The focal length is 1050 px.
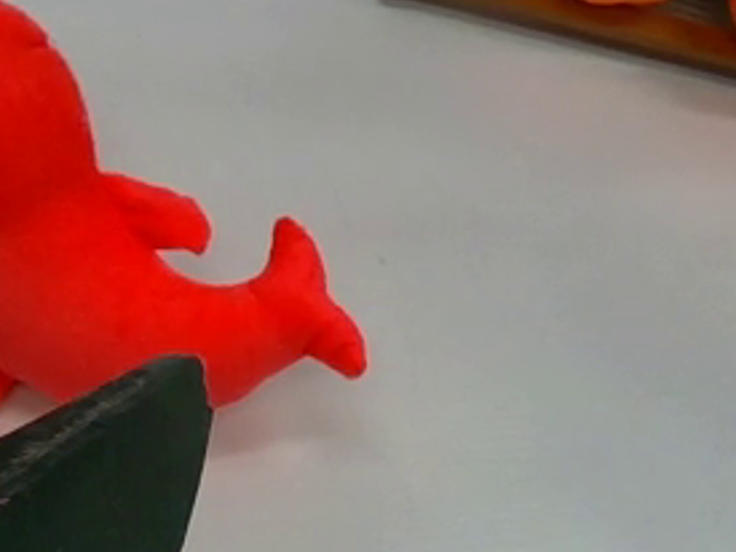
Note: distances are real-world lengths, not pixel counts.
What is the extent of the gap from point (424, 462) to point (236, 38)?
229 millimetres

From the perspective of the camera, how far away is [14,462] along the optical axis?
10.8 centimetres

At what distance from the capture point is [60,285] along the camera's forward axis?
1.171 ft

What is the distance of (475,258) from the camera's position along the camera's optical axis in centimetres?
48.4

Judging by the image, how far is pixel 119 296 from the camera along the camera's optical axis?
35.9 cm

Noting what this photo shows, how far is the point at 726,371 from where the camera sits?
1.590 ft

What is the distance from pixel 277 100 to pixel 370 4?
90 millimetres

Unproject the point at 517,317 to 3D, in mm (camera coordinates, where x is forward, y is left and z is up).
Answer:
(472, -68, -19)

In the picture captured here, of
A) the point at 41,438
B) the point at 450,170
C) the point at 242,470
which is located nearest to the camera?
the point at 41,438

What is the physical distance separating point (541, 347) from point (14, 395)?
214mm

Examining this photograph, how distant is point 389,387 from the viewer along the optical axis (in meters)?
0.439

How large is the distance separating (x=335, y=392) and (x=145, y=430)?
0.301 m

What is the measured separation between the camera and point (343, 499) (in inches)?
16.07

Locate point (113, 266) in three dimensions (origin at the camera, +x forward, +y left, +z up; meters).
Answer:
(0.362, 0.082, 0.003)

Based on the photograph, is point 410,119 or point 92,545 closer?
point 92,545

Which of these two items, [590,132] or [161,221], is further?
[590,132]

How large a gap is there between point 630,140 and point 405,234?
0.151 meters

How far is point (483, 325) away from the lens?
1.526ft

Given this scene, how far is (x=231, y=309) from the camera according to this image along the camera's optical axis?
365 millimetres

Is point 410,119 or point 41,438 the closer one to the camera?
point 41,438

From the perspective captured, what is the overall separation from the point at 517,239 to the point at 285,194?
0.111m

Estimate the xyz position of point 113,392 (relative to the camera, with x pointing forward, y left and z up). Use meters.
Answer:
(0.132, 0.030, -0.014)

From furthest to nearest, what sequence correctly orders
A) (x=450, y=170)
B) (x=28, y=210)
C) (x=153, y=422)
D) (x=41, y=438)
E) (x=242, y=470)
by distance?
1. (x=450, y=170)
2. (x=242, y=470)
3. (x=28, y=210)
4. (x=153, y=422)
5. (x=41, y=438)
